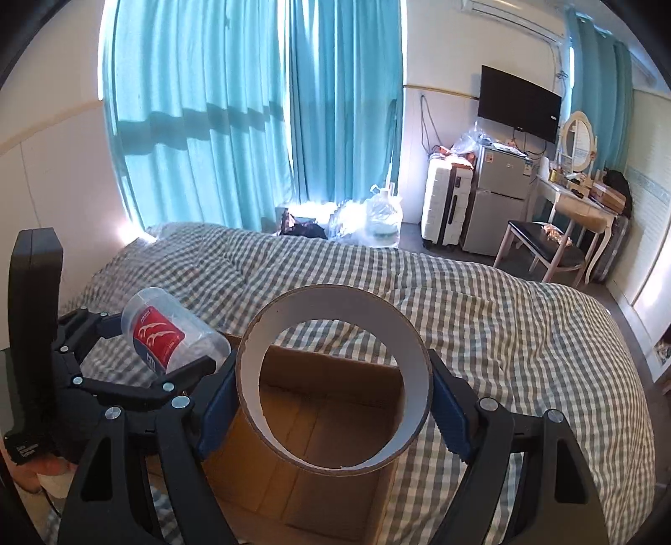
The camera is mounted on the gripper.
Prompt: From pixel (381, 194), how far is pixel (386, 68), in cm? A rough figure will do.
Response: Around 114 centimetres.

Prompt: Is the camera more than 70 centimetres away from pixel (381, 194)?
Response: Yes.

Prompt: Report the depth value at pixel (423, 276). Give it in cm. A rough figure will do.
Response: Around 47 centimetres.

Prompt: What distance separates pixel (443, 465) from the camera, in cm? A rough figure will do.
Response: Around 23 centimetres.

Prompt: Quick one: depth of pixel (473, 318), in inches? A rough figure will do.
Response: Around 16 inches.

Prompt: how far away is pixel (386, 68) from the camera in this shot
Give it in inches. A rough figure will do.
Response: Around 59 inches.

